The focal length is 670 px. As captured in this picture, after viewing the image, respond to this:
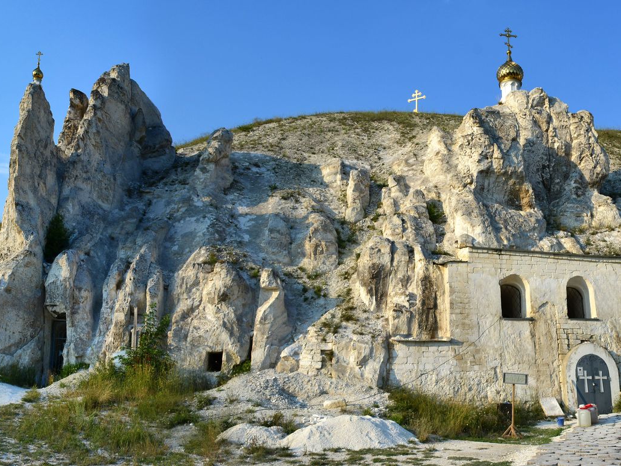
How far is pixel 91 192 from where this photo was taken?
23936 mm

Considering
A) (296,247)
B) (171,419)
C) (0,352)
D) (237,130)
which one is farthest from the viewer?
(237,130)

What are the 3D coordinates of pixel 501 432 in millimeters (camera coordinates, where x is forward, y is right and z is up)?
(17238, 4998, -5232)

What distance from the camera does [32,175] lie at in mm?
22003

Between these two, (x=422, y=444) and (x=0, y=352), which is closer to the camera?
(x=422, y=444)

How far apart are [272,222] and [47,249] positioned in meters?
7.53

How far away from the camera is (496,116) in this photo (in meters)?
27.4

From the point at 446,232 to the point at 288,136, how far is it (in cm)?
1252

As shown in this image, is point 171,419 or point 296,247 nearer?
point 171,419

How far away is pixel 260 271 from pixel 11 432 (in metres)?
8.70

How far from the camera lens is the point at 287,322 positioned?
20.2 metres

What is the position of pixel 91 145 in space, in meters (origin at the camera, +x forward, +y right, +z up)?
(24.59, -7.95, 3.20)

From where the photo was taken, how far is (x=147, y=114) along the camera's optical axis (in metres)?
29.5

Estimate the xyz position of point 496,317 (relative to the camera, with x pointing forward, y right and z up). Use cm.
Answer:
(1996, 566, -255)

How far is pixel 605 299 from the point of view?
2074 cm

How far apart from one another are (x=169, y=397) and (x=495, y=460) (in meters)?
8.53

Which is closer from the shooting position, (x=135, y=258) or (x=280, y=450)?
(x=280, y=450)

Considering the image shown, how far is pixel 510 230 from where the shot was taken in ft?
78.4

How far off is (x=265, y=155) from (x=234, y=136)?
4315 millimetres

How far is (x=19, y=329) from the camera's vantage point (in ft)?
65.4

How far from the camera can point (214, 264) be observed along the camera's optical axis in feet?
68.4

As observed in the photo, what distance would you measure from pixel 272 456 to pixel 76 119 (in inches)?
687

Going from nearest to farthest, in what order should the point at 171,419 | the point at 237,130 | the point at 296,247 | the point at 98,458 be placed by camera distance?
the point at 98,458 → the point at 171,419 → the point at 296,247 → the point at 237,130
